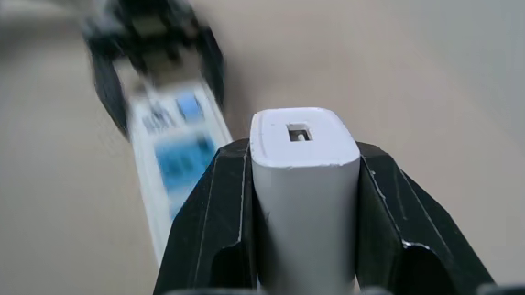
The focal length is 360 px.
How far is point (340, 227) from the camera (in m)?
0.07
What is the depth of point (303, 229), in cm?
7.1
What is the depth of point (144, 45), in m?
0.25
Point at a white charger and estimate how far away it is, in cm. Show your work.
Pixel: (304, 152)
Edge pixels: (263, 215), (355, 215)
Span in pixels = 355 - 263 = 92 px
Physical span ≈ 1.9 cm
Distance from the camera = focal length * physical span / span in pixels = 360 * 1.9 / 92 = 7.4 cm
